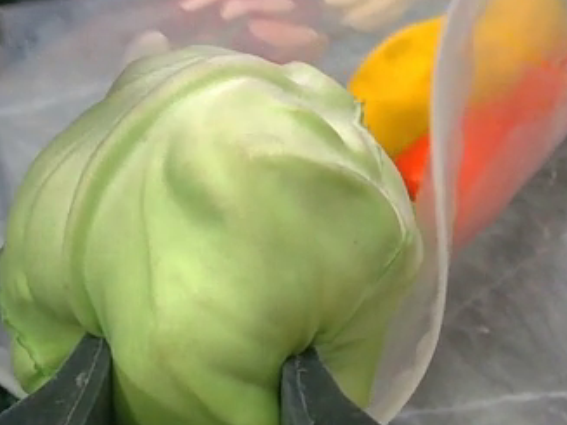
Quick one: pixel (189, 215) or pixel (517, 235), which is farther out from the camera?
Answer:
Pixel (517, 235)
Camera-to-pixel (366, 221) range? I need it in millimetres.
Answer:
About 128 mm
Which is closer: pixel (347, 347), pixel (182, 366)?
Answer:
Pixel (182, 366)
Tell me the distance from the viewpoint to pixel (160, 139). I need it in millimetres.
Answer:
About 124 mm
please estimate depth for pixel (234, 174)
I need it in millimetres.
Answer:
About 118 mm
